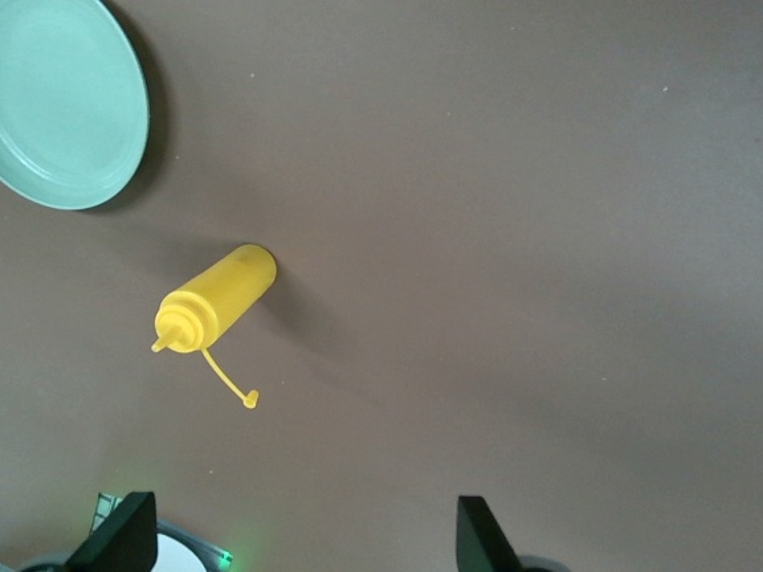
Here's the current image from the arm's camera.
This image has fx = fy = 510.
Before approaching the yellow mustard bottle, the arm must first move 9.2 cm left and 4.1 cm up.
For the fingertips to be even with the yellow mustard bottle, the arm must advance 20.4 cm.
